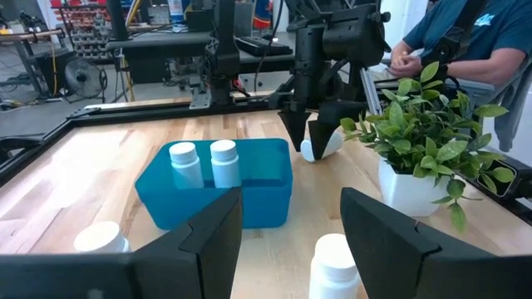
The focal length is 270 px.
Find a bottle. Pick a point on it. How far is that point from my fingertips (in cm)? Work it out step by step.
Where the fingertips would meet: at (293, 199), depth ≈ 11.0 cm
Bottle: at (226, 170), depth ≈ 38.0 cm
Ahead = object depth − fingertip depth = 38.0 − 11.0 = 27.0 cm
Right of the fingertips ≈ -6.9 cm
Down from the fingertips ≈ 0.7 cm
Total distance = √(ahead² + right² + down²) = √(27.0² + (-6.9)² + 0.7²) = 27.9 cm
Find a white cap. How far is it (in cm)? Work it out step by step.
Location: (224, 146)
Edges: (210, 150), (235, 150)
Size in the image = 235 − 210 = 25 px
Real size ≈ 3.4 cm
Distance from the camera = focal length × real size / size in the image = 270 × 3.4 / 25 = 36.7 cm
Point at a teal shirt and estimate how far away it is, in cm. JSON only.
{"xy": [503, 24], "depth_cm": 99.0}
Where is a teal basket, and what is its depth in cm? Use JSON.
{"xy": [172, 203], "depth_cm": 31.2}
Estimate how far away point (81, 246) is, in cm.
22.7
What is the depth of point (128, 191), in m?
0.414
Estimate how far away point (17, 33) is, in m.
3.308
